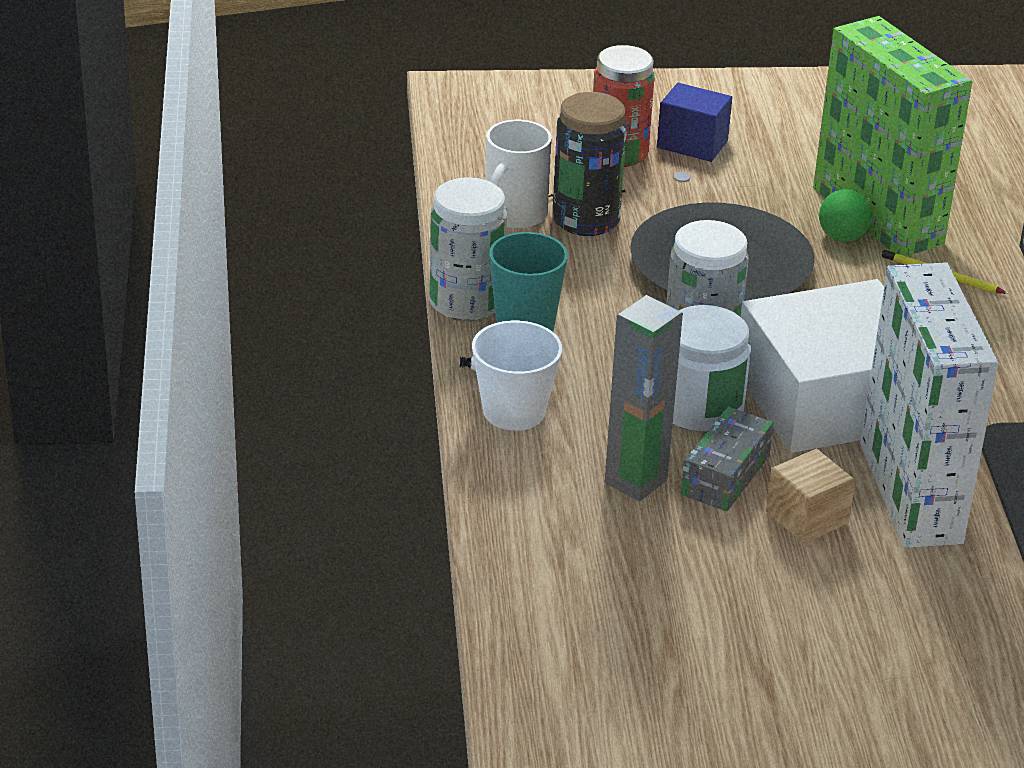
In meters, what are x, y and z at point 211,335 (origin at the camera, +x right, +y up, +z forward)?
(-0.316, 0.051, 2.478)

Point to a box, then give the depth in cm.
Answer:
(727, 458), 218.3 cm

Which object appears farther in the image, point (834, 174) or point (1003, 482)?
point (834, 174)

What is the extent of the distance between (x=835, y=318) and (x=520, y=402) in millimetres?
321

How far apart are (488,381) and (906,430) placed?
0.398 meters

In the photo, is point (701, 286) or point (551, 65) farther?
point (551, 65)

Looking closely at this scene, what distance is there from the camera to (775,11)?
481.0cm

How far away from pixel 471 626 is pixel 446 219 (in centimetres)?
48.1

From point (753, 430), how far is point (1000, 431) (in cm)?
25.4

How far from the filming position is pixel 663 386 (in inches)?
84.06

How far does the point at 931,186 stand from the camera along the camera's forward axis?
2.501m

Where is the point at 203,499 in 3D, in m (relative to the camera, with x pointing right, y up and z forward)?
(-0.290, -0.109, 2.219)

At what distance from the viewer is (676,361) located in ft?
7.003

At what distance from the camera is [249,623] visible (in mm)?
3293

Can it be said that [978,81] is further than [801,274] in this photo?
Yes

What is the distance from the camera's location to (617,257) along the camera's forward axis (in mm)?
2523

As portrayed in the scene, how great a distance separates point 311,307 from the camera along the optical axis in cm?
391.3

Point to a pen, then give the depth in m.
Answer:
(959, 276), 2.502 m

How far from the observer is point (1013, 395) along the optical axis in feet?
7.702
